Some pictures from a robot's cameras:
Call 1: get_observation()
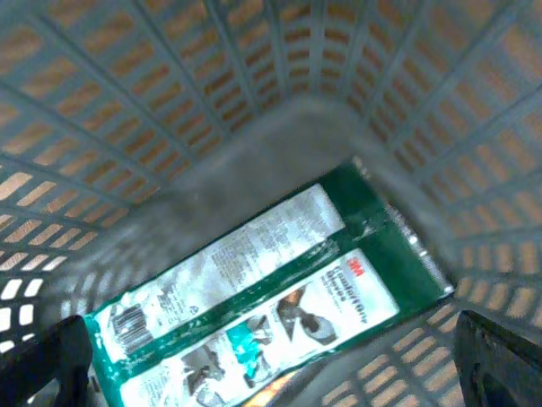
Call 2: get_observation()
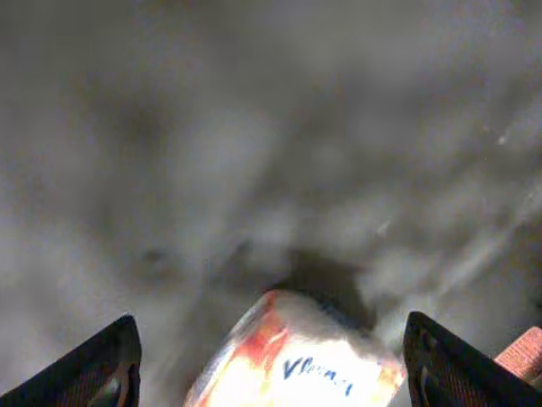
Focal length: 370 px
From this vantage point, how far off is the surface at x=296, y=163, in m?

0.118 m.

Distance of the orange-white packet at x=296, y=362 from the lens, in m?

0.116 m.

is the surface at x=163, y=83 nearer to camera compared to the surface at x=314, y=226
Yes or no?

Yes.

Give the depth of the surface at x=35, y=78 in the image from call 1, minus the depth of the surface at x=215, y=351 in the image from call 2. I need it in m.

0.035 m.

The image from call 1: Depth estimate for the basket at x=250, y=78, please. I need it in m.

0.279 m.

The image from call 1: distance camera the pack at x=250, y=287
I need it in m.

0.331 m.

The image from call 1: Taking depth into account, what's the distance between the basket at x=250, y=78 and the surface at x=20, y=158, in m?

0.161 m.

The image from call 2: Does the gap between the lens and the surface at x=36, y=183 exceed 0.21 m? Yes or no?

No.

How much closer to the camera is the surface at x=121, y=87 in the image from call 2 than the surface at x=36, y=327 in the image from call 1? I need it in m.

0.236 m.

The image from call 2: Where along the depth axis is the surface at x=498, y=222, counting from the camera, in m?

0.137 m.

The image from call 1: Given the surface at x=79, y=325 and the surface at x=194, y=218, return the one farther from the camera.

The surface at x=194, y=218.

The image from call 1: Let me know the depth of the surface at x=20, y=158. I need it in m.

0.210 m.

